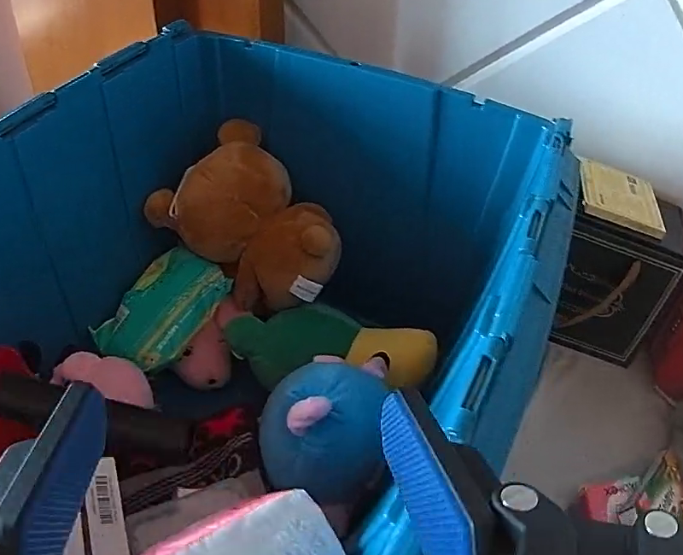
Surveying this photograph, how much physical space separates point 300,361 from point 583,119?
1.397 feet

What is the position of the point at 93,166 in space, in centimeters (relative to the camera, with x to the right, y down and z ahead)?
(-21.9, -10.0, 42.4)

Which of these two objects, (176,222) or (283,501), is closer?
(283,501)

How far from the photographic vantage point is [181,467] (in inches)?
13.91

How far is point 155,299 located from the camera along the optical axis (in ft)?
1.589

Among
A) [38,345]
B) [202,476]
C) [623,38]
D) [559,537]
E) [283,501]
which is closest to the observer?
[559,537]

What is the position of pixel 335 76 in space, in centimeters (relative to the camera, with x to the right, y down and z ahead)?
(0.0, -18.0, 45.0)

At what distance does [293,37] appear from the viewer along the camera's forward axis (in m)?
0.641

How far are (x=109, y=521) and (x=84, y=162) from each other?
30.4 centimetres

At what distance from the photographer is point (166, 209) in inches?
19.37

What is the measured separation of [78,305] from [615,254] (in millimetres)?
546

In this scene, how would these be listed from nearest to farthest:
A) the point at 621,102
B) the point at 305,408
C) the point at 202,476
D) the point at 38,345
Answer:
1. the point at 305,408
2. the point at 202,476
3. the point at 38,345
4. the point at 621,102

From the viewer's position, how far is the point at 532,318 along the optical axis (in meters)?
0.251

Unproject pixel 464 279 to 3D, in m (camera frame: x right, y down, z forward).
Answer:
(0.124, 0.003, 0.521)

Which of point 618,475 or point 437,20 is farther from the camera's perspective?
point 437,20

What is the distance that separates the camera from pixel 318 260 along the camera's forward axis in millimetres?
478

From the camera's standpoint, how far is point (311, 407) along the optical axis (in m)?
0.314

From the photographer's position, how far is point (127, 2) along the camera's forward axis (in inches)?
20.57

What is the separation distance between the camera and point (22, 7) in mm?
585

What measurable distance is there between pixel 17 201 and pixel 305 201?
295 millimetres

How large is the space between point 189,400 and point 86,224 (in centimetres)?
20.3

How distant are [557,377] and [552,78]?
1.115ft

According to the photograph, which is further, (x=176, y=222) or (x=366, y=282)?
(x=366, y=282)
